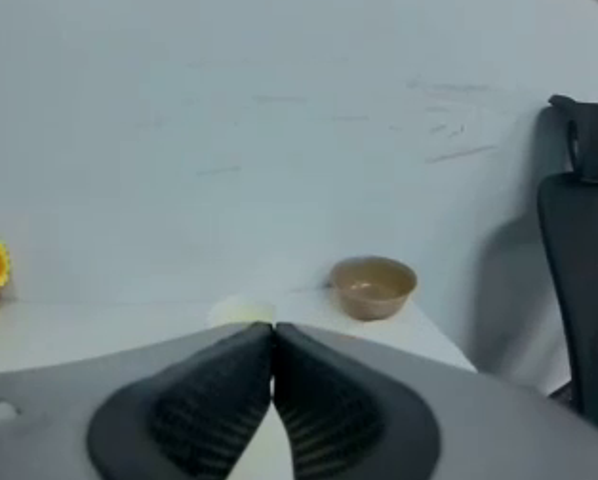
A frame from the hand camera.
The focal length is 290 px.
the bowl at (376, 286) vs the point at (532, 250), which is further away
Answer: the point at (532, 250)
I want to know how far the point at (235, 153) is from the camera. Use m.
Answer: 0.353 meters
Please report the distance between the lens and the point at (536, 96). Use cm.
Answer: 40.5 centimeters
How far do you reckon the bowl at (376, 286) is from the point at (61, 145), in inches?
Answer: 19.3 inches
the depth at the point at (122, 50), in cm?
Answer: 27.2 centimeters
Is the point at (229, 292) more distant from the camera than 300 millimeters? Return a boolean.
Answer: true
